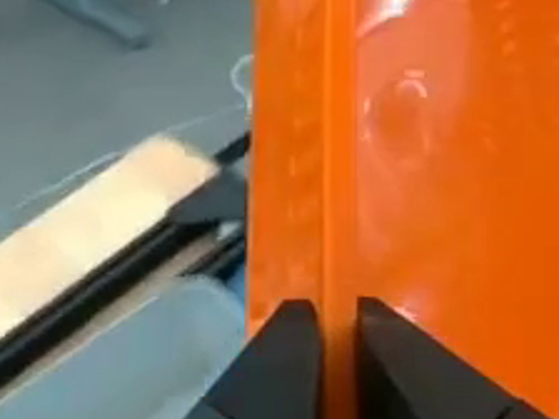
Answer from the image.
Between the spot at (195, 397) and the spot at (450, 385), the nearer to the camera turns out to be the spot at (450, 385).
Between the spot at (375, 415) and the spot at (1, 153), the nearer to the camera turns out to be the spot at (375, 415).
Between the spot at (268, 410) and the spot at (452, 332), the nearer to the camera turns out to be the spot at (268, 410).
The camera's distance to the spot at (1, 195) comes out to 1994 millimeters.
